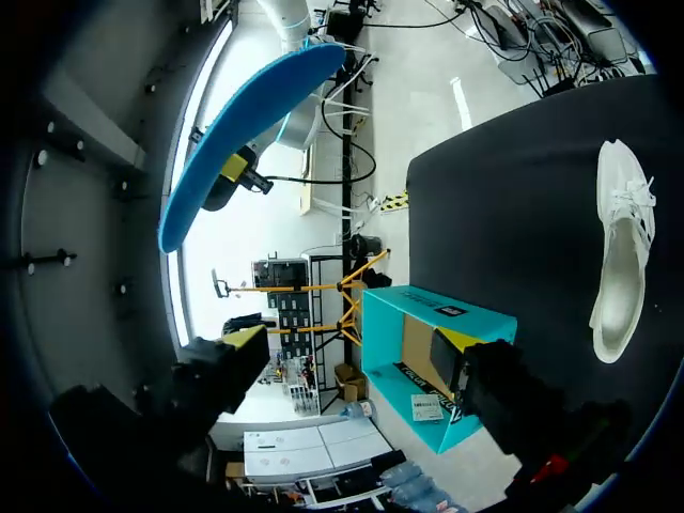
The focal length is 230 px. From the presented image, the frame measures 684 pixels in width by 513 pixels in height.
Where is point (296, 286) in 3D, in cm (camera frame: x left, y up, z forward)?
(58.8, -41.8, 241.3)

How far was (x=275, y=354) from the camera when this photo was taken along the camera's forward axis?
2.871 meters

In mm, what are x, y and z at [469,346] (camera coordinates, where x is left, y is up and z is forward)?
(-51, -41, 79)

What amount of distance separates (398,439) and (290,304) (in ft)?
7.151

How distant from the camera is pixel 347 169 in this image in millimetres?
3296

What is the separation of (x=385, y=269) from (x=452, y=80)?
1944 mm

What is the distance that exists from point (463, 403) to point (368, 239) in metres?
2.357

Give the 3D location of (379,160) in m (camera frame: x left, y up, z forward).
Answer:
(-0.343, 1.012, 2.431)

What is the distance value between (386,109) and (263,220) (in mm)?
2082

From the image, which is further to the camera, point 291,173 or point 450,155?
point 291,173

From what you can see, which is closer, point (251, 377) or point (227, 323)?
point (251, 377)

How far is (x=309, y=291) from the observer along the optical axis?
2.611 m

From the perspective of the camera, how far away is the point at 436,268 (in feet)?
1.876

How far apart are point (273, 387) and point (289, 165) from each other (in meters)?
3.386

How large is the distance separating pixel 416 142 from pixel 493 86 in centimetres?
93.4

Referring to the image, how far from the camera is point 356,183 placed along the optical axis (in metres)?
3.140

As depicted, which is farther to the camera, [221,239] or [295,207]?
[295,207]

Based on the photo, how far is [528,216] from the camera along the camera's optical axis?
1.025ft

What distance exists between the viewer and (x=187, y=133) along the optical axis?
2.116 metres

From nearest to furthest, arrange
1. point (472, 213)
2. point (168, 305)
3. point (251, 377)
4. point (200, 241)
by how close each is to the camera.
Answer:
point (251, 377) → point (472, 213) → point (168, 305) → point (200, 241)

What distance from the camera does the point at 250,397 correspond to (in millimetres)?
2809

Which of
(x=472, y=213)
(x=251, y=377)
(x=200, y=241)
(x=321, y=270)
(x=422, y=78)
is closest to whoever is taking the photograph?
(x=251, y=377)

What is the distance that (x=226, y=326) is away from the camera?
6.770 feet
